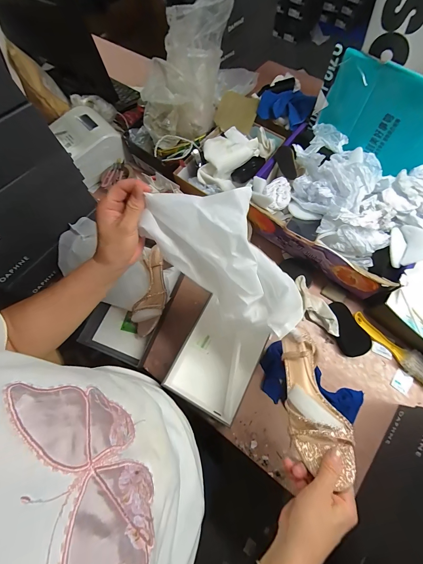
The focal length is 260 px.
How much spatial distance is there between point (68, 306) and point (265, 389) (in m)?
0.447

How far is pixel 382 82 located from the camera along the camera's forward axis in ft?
1.523

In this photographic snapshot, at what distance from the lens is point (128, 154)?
0.754 m

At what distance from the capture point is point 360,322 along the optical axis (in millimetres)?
616

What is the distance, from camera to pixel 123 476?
0.881 ft

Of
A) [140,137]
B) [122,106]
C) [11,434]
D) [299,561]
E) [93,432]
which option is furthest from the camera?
[122,106]

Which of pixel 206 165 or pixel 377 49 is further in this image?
pixel 206 165

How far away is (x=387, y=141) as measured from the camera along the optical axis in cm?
53.5

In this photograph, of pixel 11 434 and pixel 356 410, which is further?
pixel 356 410

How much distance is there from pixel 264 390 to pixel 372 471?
24.4cm

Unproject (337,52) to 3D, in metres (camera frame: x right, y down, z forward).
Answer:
(0.277, -0.504, 0.483)

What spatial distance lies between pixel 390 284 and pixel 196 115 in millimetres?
625

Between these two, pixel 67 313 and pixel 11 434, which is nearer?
pixel 11 434

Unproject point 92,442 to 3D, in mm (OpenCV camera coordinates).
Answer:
(-108, 143, 263)

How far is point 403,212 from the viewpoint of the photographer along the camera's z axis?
52.3 centimetres

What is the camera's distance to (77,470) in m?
0.241

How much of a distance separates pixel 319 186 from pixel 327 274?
22.2 centimetres

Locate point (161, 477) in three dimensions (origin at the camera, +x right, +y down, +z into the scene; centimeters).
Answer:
(-5.6, 22.1, 33.1)

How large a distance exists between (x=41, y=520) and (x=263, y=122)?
87.5 cm

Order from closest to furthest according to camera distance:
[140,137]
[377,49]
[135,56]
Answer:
[377,49] < [140,137] < [135,56]

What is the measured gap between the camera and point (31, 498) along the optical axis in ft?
0.677

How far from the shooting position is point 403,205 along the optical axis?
1.704 feet

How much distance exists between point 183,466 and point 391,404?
47.5 centimetres
